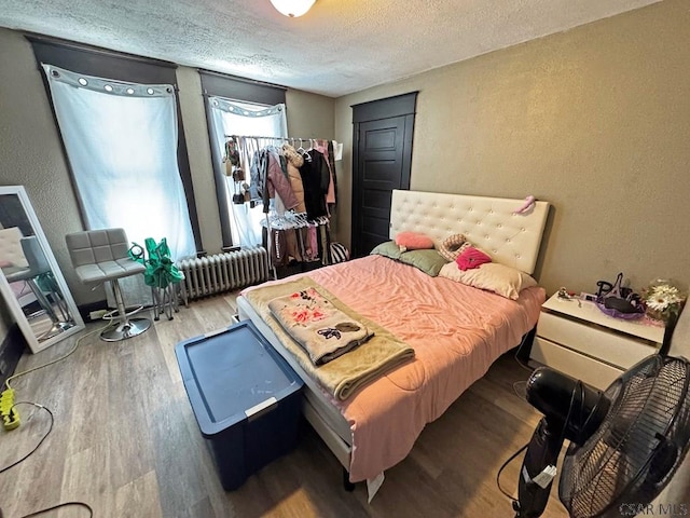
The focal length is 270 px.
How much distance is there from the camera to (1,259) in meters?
2.04

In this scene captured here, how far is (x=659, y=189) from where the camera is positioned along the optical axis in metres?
1.67

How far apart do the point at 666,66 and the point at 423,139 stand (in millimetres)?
1676

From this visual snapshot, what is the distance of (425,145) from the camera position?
2871 millimetres

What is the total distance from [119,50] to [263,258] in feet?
7.44

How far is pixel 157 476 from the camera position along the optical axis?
4.41 ft

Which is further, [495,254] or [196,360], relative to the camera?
[495,254]

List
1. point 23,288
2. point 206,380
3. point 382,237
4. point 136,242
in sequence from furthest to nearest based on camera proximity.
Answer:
point 382,237, point 136,242, point 23,288, point 206,380

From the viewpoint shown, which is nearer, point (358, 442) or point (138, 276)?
point (358, 442)

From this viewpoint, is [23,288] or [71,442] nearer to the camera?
[71,442]

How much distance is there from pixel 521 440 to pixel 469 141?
2.33 m

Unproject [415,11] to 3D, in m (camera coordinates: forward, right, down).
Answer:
(1.64, 0.43, -1.49)

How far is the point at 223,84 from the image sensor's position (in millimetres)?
2918

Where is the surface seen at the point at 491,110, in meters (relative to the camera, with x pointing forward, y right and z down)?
(2.32, 1.25, -1.27)

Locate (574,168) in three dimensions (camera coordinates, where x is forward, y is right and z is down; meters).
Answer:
(1.97, 1.66, -0.65)

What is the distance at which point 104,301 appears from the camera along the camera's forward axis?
8.93 feet

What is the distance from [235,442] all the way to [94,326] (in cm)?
234

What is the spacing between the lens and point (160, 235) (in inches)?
113

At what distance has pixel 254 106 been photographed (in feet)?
10.4

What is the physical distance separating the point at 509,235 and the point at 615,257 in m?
0.66

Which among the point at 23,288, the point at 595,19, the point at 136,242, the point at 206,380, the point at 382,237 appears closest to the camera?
the point at 206,380

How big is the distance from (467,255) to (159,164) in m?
3.09

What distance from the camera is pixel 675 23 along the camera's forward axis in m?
1.51
